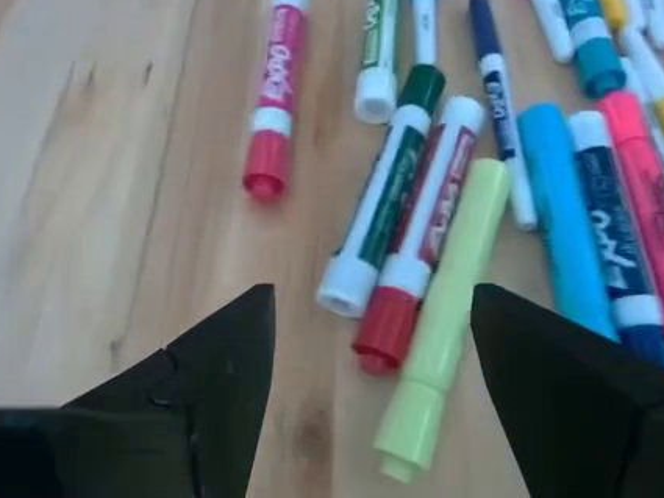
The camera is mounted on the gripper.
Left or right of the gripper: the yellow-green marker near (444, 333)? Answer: Right.
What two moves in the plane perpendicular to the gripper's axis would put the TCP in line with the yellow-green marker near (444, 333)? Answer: Right by 2.7 cm, then down by 3.8 cm.
